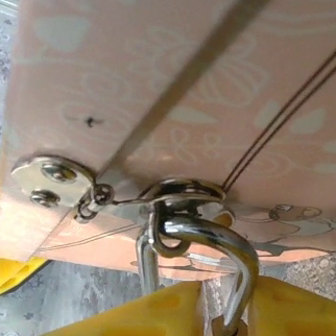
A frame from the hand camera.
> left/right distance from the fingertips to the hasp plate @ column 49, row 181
0.036 m left to line up with the hasp plate @ column 49, row 181.
